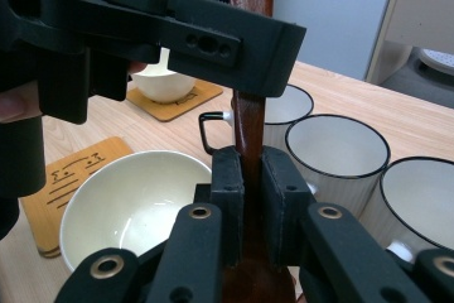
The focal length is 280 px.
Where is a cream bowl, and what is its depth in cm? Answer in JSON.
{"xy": [125, 205], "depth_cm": 25.2}
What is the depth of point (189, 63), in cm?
8.9
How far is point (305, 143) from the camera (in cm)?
27.5
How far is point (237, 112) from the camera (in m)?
0.089
